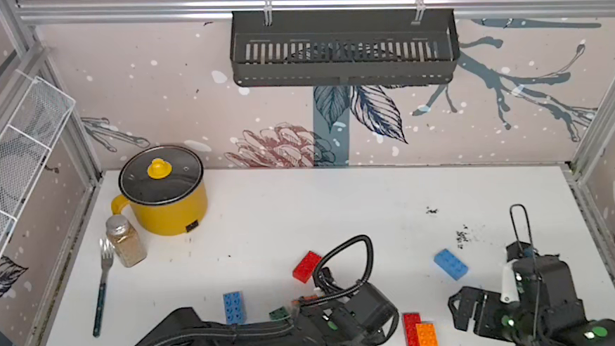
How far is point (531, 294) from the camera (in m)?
0.64
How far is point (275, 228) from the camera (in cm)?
111.9
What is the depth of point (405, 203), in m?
1.16
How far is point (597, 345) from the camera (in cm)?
57.2
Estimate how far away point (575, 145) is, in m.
1.22
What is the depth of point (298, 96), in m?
1.14
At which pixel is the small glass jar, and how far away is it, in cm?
(128, 246), 101.6 cm
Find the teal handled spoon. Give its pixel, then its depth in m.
(106, 250), 1.075 m
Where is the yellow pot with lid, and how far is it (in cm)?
(162, 196), 101.7 cm
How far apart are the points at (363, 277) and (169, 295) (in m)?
0.46
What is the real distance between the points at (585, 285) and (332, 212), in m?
0.54
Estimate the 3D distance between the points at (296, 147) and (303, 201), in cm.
15.4
